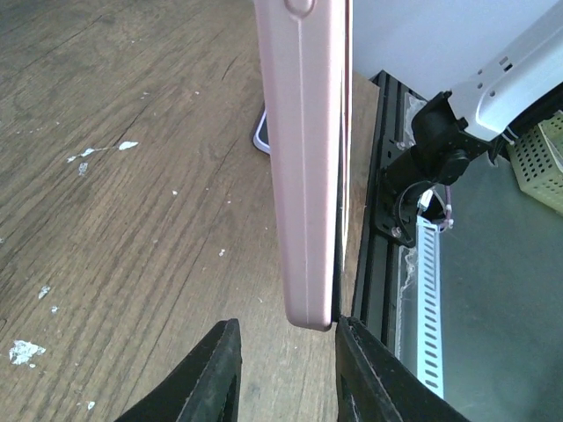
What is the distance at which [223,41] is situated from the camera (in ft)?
1.675

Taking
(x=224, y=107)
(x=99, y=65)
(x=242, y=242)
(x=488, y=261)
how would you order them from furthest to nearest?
(x=488, y=261)
(x=224, y=107)
(x=99, y=65)
(x=242, y=242)

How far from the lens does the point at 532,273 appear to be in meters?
0.584

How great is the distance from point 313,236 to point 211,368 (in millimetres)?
32

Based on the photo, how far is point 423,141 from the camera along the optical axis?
423mm

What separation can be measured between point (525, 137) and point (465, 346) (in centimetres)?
56.6

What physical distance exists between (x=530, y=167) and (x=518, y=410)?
0.508 m

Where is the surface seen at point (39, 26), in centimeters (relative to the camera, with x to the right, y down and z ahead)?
(-27.0, -20.5, 37.4)

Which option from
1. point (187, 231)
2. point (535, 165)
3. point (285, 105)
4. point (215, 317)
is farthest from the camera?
point (535, 165)

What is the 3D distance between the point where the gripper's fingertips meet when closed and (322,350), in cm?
26.8

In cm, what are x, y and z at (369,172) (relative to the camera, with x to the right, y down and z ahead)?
(12.7, -6.2, 51.8)

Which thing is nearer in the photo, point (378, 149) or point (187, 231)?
point (187, 231)

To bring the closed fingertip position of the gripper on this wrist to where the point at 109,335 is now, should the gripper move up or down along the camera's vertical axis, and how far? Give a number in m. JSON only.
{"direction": "down", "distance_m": 0.059}

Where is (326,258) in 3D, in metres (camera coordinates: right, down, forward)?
(0.009, 0.010, 0.074)

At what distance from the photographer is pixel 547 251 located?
64.8cm

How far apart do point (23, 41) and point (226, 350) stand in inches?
17.18

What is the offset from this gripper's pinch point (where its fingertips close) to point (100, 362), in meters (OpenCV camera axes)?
(-0.137, 0.075, 0.158)

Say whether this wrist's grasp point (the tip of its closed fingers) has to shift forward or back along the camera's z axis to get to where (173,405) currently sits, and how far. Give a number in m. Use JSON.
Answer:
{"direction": "back", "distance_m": 0.042}

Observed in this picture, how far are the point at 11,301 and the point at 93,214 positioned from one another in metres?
0.089

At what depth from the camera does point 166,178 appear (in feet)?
1.165

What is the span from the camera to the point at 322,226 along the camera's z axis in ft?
0.223

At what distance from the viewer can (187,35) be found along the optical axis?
1.575ft

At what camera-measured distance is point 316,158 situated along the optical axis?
5.9 cm

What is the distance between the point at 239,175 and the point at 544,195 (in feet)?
2.206

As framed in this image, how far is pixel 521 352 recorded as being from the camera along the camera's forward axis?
471mm

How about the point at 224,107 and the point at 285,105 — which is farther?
the point at 224,107
